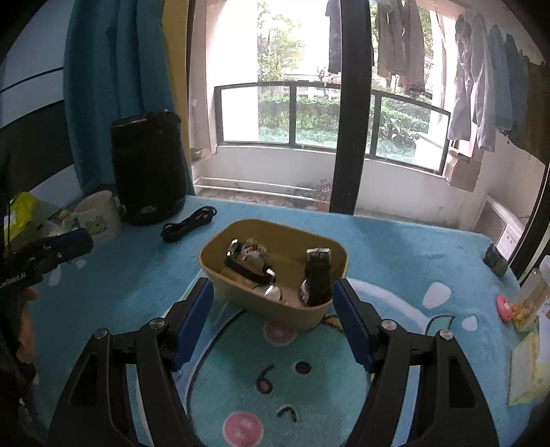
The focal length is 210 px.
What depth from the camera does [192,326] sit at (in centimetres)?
8.2

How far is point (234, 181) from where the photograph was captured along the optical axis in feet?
6.71

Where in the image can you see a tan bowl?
(220, 275)

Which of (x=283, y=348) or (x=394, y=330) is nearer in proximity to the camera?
(x=394, y=330)

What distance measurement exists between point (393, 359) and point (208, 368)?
0.600 ft

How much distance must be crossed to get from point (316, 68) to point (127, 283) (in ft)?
6.20

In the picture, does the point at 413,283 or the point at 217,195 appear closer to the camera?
the point at 413,283

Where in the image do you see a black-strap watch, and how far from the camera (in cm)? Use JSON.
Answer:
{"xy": [317, 275], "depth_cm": 19.3}

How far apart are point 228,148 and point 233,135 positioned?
147mm

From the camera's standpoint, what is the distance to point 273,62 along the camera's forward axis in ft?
4.68

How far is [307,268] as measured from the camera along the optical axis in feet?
0.68

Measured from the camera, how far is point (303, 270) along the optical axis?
277 millimetres

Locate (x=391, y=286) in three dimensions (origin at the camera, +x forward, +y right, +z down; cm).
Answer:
(24.7, 15.9, 7.9)

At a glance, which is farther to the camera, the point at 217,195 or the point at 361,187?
the point at 217,195

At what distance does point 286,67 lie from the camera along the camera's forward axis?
1.43 meters

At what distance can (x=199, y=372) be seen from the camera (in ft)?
0.54

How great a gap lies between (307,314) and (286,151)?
176.9 cm

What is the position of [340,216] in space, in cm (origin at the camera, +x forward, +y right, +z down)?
(40.3, 13.4, -2.3)

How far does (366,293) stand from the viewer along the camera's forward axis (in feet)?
0.80
